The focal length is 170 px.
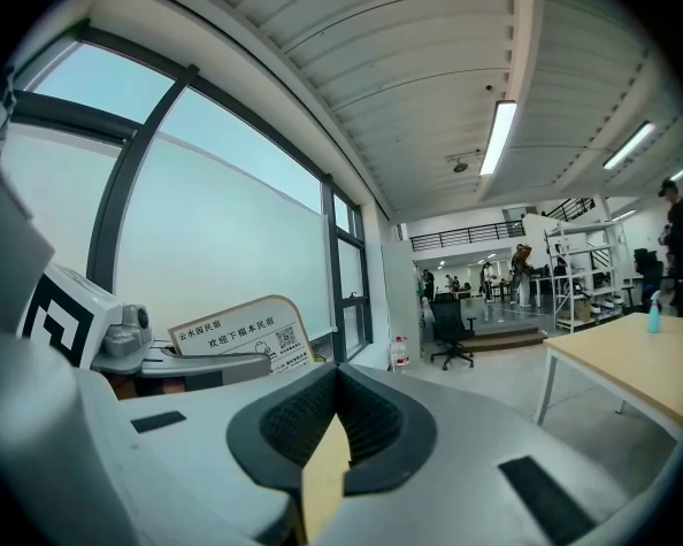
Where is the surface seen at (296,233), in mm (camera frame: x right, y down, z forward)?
(-387, -335, 1432)

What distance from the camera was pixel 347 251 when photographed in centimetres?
221.6

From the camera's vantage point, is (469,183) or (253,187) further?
(469,183)

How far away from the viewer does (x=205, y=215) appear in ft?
2.57

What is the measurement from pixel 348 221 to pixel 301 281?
5.096 feet

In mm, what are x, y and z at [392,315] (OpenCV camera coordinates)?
(711, 589, 2304)

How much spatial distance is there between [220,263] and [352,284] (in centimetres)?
161.9

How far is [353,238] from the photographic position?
7.553 feet

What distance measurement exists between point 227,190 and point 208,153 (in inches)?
10.89

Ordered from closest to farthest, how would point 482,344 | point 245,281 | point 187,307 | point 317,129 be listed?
point 187,307 → point 245,281 → point 317,129 → point 482,344

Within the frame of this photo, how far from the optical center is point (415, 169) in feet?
7.23

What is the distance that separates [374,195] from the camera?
2658mm

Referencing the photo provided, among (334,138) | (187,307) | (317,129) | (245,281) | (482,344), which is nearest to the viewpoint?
(187,307)

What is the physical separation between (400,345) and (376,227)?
5.640 ft

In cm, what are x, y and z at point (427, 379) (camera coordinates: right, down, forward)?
(102.2, 126.4, 172.6)

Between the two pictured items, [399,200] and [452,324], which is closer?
[452,324]

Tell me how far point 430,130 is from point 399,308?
223.2cm

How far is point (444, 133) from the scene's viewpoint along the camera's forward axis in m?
1.51

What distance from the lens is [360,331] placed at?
2.38 metres

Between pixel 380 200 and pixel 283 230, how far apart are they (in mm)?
2103

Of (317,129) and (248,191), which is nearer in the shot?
(248,191)

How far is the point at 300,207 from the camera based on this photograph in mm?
1521

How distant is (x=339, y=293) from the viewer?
1755 mm
